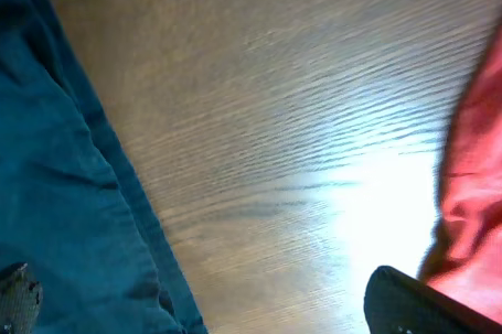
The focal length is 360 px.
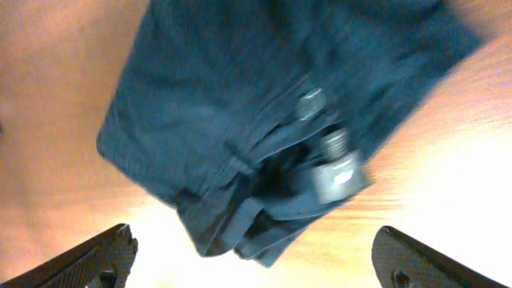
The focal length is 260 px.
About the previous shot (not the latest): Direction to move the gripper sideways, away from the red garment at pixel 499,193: left.
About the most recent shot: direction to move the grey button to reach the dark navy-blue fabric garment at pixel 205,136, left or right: left
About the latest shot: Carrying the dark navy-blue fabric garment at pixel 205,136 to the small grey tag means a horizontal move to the right in the frame.
